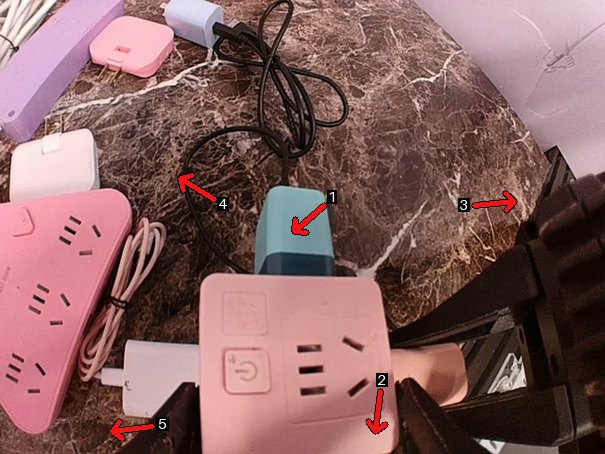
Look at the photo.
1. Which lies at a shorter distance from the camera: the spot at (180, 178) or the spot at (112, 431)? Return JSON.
{"result": "spot at (112, 431)"}
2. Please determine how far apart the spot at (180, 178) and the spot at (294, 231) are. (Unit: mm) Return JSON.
{"result_mm": 126}
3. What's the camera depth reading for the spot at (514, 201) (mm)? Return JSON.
{"result_mm": 332}
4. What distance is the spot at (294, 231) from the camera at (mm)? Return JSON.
{"result_mm": 121}
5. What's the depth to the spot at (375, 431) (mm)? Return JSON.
{"result_mm": 81}
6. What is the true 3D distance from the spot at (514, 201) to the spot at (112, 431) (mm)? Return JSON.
{"result_mm": 449}
